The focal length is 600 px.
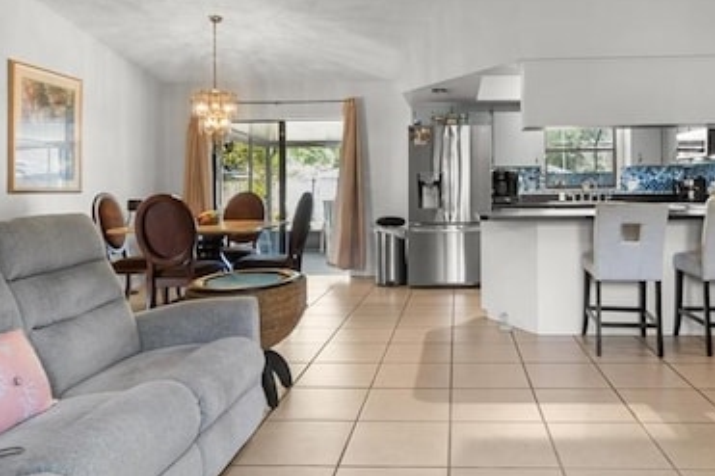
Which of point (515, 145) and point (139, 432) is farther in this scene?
point (515, 145)

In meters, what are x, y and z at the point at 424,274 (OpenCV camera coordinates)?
(0.75, 0.38, 6.47)

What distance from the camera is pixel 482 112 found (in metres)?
6.82

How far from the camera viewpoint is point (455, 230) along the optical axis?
6.36 m

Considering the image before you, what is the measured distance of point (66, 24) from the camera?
5.99m

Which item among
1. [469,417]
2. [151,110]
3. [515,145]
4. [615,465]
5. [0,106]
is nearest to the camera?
[615,465]

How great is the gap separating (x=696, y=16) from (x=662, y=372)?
2649 mm

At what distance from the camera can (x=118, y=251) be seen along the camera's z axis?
615cm

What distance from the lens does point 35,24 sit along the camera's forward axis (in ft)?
18.4

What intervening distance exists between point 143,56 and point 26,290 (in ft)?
17.1

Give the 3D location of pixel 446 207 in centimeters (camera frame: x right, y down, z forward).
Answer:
(98, -34, 645)

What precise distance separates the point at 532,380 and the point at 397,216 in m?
3.97

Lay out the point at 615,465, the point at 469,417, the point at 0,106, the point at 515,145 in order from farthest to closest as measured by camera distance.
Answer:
the point at 515,145
the point at 0,106
the point at 469,417
the point at 615,465

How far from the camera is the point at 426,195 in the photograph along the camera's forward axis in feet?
21.5

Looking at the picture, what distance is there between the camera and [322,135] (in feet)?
25.9

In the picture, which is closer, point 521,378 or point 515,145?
point 521,378

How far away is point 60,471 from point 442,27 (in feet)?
15.5

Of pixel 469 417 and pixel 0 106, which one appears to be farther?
pixel 0 106

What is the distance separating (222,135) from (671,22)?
4221mm

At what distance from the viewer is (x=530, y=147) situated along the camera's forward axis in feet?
20.1

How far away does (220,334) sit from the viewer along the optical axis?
2822 millimetres

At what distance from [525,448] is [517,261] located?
2.12m

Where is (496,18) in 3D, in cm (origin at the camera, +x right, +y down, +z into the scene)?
(111, -175, 455)
